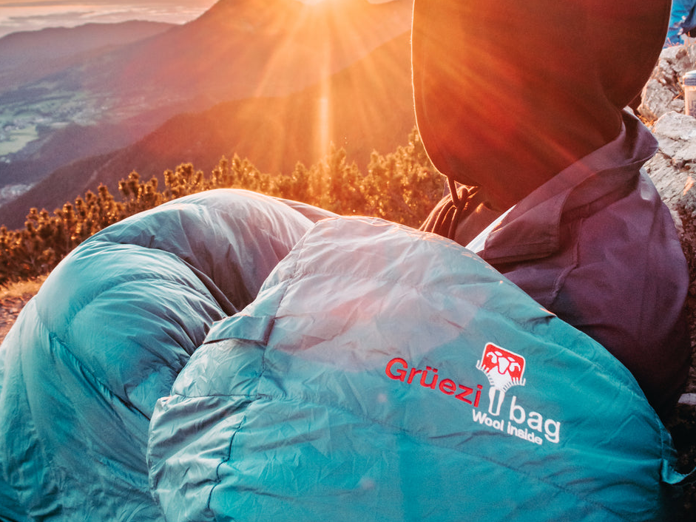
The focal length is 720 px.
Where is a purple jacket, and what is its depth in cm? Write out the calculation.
Position in the image: (603, 259)
Edges: (558, 173), (676, 401)
Span in the image = sqrt((676 - 558)^2 + (401 - 173)^2) = 257 px
Actual span: about 24.6 cm
Distance from the camera = focal length * actual span / span in the image = 720 * 24.6 / 257 = 68.9 cm
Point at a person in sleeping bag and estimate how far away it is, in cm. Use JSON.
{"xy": [556, 121], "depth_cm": 75.7}
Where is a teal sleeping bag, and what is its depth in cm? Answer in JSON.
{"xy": [418, 459], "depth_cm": 53.8}
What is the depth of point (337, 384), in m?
0.574
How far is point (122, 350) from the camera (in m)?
0.795
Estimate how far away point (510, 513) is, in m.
0.523
